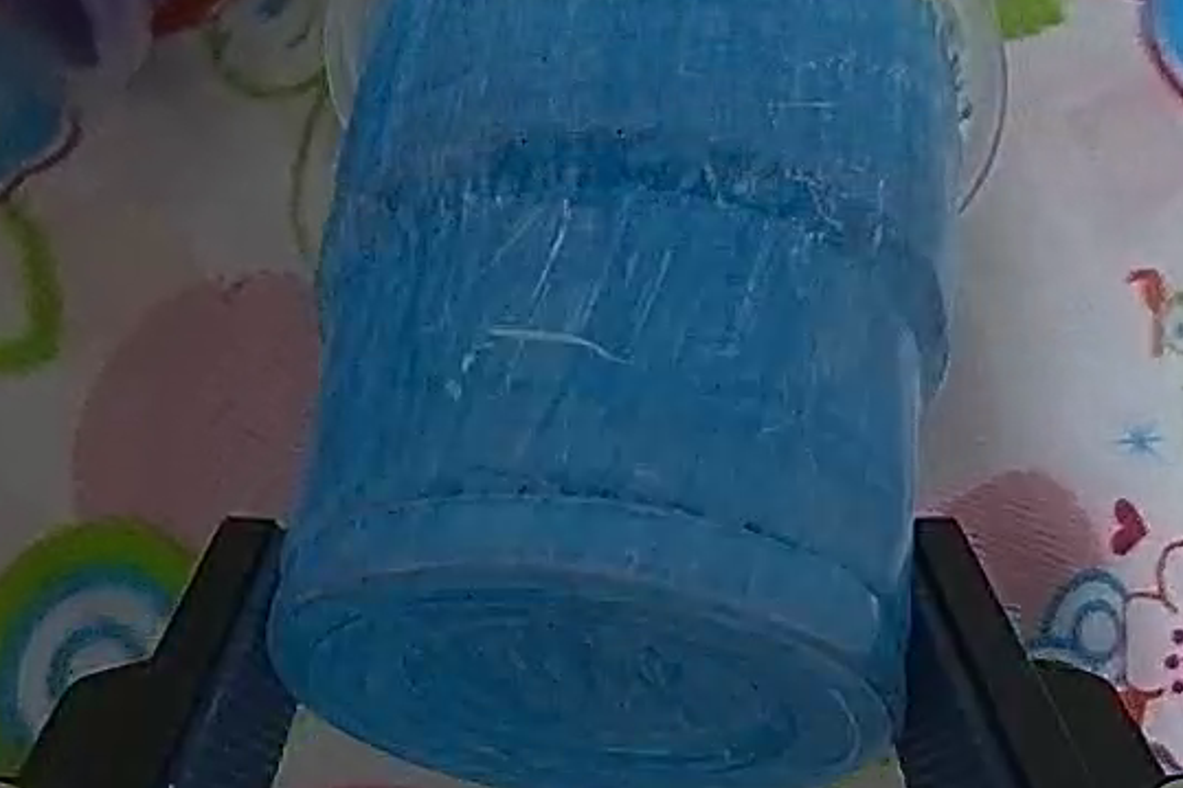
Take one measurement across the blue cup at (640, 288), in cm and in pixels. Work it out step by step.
Actual span: about 5.5 cm
Opposite edges: (319, 257), (946, 319)
Span in pixels = sqrt((946 - 319)^2 + (319 - 257)^2) = 630 px
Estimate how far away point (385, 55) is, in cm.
12.5
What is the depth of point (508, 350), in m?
0.100
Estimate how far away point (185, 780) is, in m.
0.084
